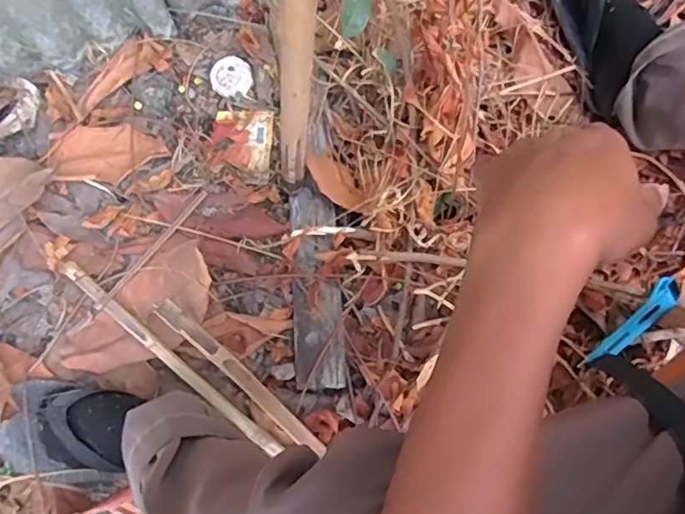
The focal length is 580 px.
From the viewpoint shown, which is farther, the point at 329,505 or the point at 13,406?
the point at 13,406

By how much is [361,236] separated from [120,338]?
332 millimetres

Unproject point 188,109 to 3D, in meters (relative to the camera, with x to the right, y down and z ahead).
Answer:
(-0.216, -0.207, 0.820)

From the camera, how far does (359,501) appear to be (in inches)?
13.01

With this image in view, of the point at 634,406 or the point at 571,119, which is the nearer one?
the point at 634,406

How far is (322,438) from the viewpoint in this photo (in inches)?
27.72

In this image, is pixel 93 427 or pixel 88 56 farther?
pixel 88 56

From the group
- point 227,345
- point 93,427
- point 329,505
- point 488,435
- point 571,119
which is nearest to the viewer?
point 488,435

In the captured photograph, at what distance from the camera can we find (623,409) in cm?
41.8

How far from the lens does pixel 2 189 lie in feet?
2.54

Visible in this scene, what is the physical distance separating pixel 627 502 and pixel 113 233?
65.2cm

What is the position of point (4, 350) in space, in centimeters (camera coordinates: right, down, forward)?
(-43.2, 11.9, 75.0)

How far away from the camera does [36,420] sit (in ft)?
2.33

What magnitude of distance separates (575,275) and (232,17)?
746mm

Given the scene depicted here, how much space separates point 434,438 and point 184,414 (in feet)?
1.18

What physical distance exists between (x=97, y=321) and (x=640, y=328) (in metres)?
0.69

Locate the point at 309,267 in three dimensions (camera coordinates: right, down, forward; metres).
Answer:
(-0.042, 0.014, 0.751)

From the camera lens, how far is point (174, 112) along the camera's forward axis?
81.8 centimetres

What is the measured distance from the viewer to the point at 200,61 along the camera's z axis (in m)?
0.84

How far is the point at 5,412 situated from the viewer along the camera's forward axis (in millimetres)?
683

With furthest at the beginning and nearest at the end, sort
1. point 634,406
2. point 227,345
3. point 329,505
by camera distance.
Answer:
point 227,345 → point 634,406 → point 329,505

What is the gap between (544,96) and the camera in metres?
0.81

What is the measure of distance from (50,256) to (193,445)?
373mm
